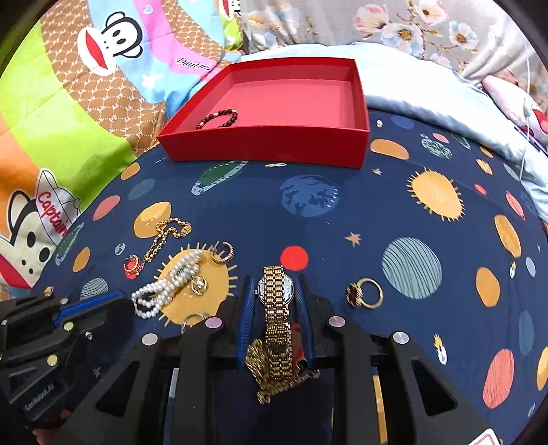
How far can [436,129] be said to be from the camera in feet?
0.839

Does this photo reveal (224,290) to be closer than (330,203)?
Yes

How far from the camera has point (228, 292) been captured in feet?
0.443

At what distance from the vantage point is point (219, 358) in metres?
0.065

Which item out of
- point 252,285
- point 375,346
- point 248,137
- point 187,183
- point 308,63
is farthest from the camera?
point 308,63

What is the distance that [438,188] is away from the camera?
0.169 m

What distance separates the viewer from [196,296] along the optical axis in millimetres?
135

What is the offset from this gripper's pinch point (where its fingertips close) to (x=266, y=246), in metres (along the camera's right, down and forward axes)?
(-0.007, -0.025, 0.025)

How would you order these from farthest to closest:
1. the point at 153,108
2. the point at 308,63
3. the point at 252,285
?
the point at 153,108 > the point at 308,63 > the point at 252,285

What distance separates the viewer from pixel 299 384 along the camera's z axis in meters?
0.095

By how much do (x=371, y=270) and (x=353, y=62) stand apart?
0.342 m

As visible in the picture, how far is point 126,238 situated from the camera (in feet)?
0.577

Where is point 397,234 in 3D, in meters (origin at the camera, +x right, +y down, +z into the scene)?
(0.094, 0.003, 0.145)

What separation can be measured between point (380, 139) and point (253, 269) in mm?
225

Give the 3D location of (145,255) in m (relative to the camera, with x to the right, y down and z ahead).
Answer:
(-0.112, 0.021, 0.159)

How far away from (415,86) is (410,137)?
0.284 metres

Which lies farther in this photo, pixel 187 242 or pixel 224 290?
pixel 187 242

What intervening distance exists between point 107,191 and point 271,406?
332mm

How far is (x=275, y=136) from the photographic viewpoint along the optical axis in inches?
7.26

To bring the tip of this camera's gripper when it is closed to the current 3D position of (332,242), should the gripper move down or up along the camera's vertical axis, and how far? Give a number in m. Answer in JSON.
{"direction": "up", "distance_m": 0.028}

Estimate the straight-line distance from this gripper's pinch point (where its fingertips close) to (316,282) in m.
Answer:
0.026

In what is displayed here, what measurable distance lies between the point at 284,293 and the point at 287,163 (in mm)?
142

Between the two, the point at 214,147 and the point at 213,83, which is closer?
the point at 214,147

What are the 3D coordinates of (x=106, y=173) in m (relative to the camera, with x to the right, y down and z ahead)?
(-0.278, -0.094, 0.259)

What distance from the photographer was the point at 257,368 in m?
0.102

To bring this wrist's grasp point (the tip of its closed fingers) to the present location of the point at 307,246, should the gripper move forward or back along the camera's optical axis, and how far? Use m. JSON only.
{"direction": "forward", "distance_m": 0.020}

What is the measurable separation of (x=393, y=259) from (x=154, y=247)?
194mm
